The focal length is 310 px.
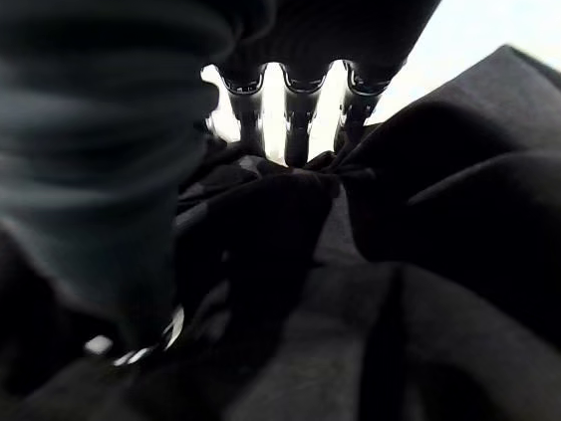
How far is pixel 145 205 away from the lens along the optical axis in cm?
6.1

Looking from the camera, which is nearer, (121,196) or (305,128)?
(121,196)

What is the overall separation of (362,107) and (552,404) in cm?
10.9

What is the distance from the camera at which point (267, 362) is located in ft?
0.235

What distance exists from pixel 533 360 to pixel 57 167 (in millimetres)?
88

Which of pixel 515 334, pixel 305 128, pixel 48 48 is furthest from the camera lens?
pixel 305 128

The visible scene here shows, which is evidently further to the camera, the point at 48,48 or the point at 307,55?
the point at 307,55

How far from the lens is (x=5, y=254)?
0.072 metres

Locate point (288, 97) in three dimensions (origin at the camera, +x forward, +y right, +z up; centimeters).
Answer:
(11.9, 0.3, 4.2)

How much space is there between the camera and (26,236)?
0.166 feet

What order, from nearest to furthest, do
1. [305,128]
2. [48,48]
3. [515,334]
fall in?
1. [48,48]
2. [515,334]
3. [305,128]

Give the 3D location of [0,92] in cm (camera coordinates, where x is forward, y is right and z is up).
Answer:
(4.4, -3.9, 1.7)

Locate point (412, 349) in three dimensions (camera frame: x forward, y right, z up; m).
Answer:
(0.069, 0.029, -0.031)

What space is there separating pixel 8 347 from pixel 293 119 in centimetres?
11.3

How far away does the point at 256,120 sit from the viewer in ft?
0.417

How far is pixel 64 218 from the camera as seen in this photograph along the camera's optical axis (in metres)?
0.052

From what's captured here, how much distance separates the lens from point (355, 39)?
2.77 inches

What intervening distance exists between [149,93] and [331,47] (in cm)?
4.3

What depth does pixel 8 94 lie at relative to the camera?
0.144 ft

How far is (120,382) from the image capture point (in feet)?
0.226

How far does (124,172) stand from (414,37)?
0.083 metres

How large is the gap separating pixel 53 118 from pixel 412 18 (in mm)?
78
